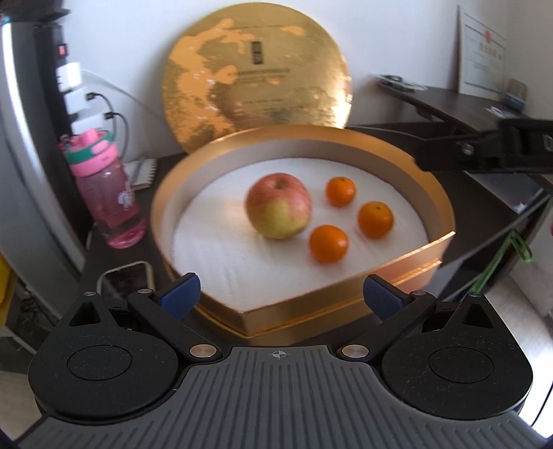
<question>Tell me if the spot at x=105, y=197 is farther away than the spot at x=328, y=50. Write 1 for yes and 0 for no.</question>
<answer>0</answer>
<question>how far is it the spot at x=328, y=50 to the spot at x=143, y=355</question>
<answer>It comes to 21.0 inches.</answer>
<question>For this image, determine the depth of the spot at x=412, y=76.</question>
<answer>I'd estimate 24.0 inches.</answer>
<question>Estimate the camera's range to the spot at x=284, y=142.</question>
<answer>It's roughly 17.7 inches from the lens.</answer>
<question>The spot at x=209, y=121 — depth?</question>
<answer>Close to 16.8 inches.</answer>
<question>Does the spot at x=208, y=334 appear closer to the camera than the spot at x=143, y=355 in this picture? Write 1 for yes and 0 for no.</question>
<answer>0</answer>
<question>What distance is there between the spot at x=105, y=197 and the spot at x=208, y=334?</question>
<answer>My estimate is 8.4 inches.</answer>
